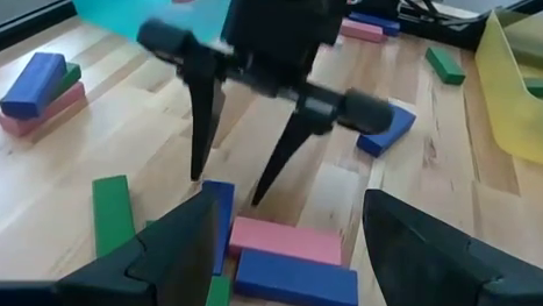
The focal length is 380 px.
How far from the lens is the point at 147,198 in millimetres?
279

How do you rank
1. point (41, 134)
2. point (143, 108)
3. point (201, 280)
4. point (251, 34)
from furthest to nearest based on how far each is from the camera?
point (143, 108) > point (41, 134) > point (251, 34) > point (201, 280)

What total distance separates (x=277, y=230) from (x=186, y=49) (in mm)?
137

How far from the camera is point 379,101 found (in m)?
0.242

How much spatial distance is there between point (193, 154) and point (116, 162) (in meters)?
0.078

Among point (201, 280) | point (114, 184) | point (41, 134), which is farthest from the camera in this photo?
point (41, 134)

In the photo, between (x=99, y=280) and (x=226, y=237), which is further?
(x=226, y=237)

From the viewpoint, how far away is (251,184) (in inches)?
12.04

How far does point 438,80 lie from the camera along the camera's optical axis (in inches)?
19.04

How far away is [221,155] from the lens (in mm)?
325

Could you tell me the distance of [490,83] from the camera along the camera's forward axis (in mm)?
456

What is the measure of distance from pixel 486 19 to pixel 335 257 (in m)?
0.477

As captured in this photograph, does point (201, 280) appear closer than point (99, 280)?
No

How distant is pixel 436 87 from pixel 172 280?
0.469 meters

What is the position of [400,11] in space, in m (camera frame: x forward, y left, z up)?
(0.591, -0.202, 0.223)

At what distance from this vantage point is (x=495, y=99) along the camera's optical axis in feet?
1.383

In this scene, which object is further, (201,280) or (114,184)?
(114,184)

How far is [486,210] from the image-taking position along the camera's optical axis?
0.322 metres

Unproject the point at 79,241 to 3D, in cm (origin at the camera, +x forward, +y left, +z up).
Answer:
(24.6, 12.7, -5.8)

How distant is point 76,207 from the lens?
26.4 cm

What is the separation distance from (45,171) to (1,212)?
0.140 feet

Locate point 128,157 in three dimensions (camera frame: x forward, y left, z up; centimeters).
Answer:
(30.8, 11.8, -0.4)

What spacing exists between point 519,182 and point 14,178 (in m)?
0.431
